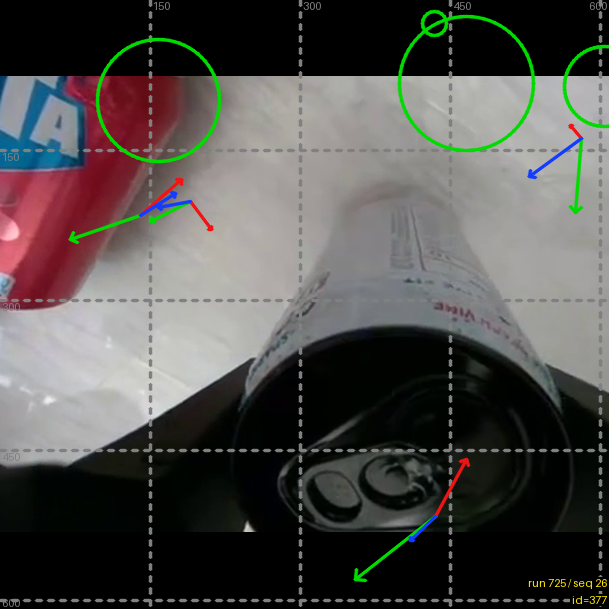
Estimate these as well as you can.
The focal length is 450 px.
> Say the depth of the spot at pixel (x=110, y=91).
158 millimetres
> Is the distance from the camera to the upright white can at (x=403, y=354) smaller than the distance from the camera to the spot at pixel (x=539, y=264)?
yes
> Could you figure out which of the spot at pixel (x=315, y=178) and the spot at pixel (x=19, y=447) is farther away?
the spot at pixel (x=19, y=447)
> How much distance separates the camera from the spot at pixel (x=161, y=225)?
238 millimetres
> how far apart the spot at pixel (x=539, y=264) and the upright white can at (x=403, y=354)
178 millimetres
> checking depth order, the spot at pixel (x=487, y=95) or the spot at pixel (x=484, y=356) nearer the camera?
the spot at pixel (x=484, y=356)
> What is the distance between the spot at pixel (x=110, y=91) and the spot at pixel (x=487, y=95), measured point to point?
148 millimetres
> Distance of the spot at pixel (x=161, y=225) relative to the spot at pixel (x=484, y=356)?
205 millimetres
